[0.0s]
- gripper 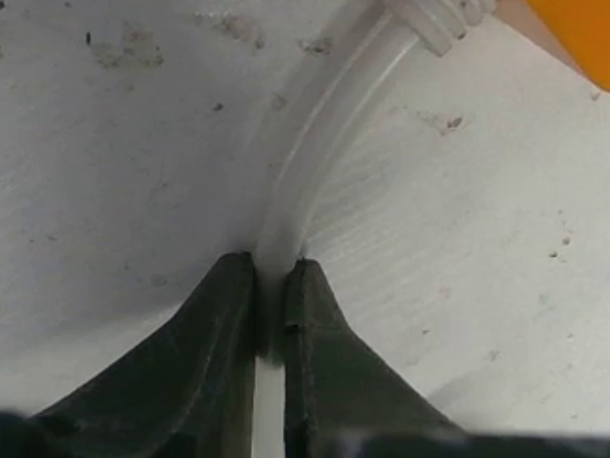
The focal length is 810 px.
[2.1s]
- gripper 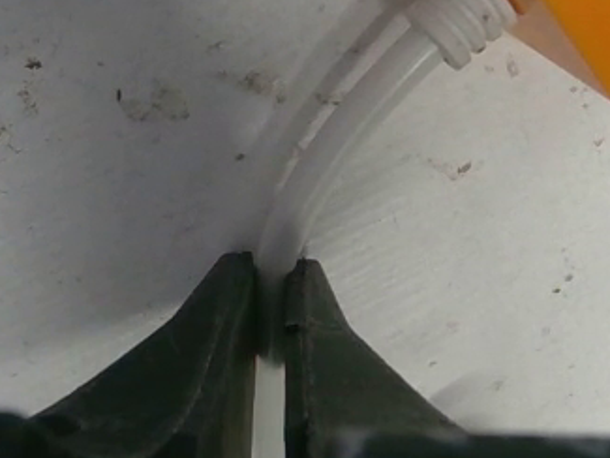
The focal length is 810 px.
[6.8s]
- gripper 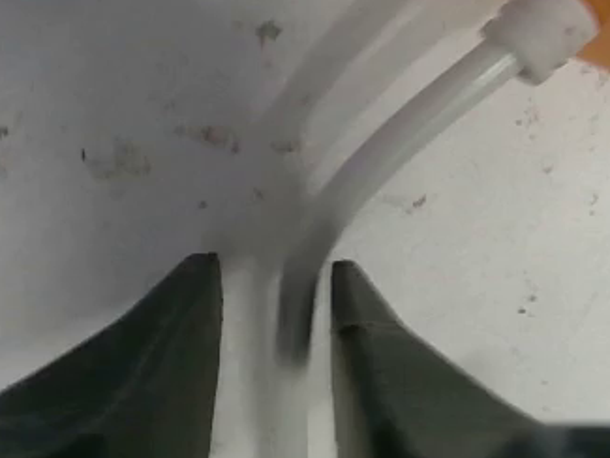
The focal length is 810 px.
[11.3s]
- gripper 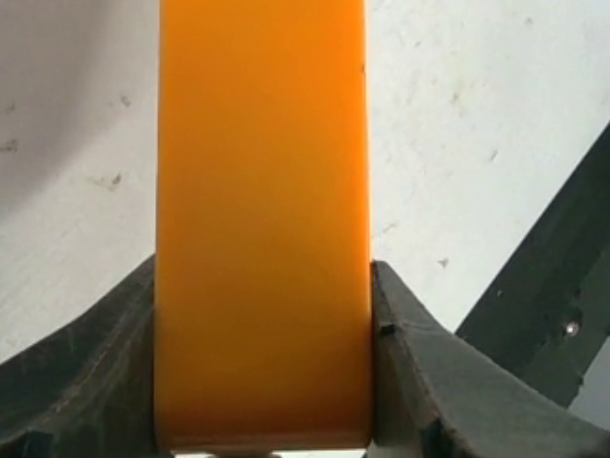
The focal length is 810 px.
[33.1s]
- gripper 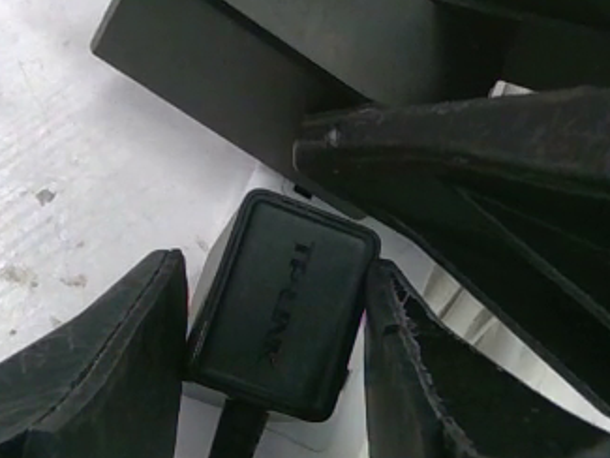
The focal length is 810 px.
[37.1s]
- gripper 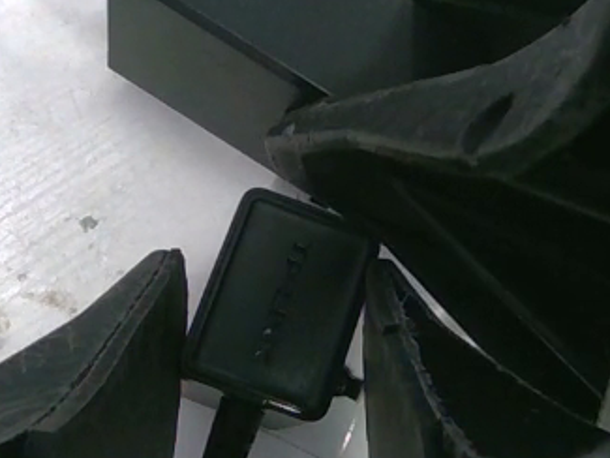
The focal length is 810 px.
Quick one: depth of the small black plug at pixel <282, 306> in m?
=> Approximately 0.137 m.
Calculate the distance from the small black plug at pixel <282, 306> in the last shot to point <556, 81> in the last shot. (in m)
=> Approximately 0.075 m.
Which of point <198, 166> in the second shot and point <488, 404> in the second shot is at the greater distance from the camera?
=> Point <488, 404> in the second shot.
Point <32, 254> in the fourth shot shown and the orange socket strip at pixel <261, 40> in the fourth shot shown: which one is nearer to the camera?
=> The orange socket strip at pixel <261, 40> in the fourth shot shown.
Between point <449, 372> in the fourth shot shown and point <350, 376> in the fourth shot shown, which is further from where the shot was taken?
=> Point <350, 376> in the fourth shot shown.
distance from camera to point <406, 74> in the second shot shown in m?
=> Approximately 0.129 m.
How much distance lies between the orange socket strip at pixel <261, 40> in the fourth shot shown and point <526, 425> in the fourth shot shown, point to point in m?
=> Approximately 0.068 m.
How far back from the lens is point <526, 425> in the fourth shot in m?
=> Approximately 0.075 m.
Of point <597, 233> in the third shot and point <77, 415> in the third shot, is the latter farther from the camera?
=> No.
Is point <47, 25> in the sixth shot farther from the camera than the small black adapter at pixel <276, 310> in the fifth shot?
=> Yes.
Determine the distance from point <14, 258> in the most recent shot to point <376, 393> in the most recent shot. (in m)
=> Approximately 0.120 m.
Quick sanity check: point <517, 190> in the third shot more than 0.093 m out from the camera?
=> Yes.
